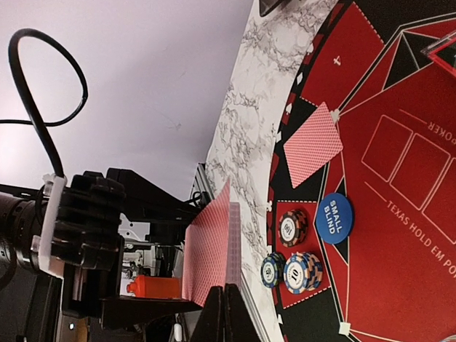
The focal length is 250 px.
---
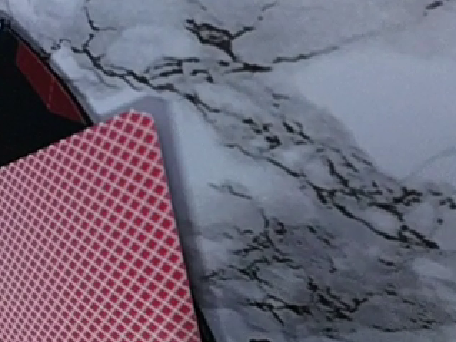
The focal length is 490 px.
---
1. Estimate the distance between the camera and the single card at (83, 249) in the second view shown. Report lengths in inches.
The single card at (83, 249) in the second view shown lies at roughly 5.0 inches from the camera.
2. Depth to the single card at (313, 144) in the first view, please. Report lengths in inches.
Judging by eye, the single card at (313, 144) in the first view is 10.5 inches from the camera.
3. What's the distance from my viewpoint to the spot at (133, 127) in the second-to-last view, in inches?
The image puts the spot at (133, 127) in the second-to-last view at a depth of 24.5 inches.
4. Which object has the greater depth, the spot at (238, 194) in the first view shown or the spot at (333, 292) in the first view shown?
Comparing how far the spot at (238, 194) in the first view shown and the spot at (333, 292) in the first view shown are from the camera, the farther is the spot at (238, 194) in the first view shown.
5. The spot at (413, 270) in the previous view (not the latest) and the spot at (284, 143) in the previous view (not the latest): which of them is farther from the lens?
From the camera's viewpoint, the farther of the spot at (413, 270) in the previous view (not the latest) and the spot at (284, 143) in the previous view (not the latest) is the spot at (284, 143) in the previous view (not the latest).
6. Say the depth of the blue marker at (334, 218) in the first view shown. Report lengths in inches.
The blue marker at (334, 218) in the first view shown is at a depth of 8.6 inches.
